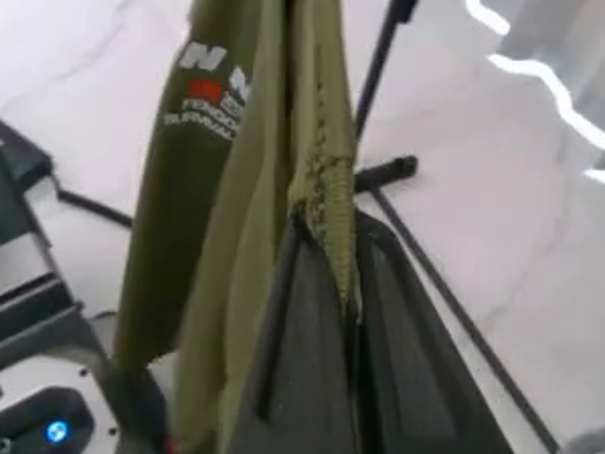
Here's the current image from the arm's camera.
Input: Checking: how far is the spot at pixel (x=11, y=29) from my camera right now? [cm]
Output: 150 centimeters
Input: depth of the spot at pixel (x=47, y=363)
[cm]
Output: 56 centimeters
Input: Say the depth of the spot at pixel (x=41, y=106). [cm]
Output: 139 centimeters
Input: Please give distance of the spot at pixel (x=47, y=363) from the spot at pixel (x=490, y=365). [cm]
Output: 90 centimeters
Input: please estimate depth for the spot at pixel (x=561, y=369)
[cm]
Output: 126 centimeters
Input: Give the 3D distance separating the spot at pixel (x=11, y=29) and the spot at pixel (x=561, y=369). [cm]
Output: 140 centimeters
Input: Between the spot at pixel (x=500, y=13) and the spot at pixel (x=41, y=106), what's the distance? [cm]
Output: 122 centimeters
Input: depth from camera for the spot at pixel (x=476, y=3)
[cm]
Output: 186 centimeters
